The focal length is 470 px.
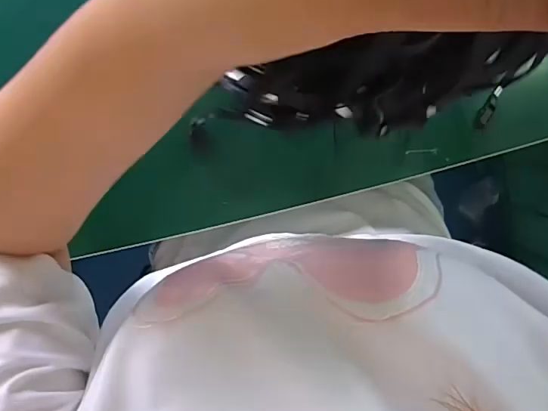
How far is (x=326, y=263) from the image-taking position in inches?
9.09

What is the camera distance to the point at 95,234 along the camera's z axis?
39.9cm

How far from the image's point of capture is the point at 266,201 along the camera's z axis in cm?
39.1

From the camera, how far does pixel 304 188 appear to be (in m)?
0.389

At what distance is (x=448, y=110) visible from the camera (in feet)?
1.231

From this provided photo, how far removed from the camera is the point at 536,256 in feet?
3.191

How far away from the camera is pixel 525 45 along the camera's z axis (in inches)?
14.21

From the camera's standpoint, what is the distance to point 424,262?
22.3cm

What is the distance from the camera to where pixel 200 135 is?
1.223ft
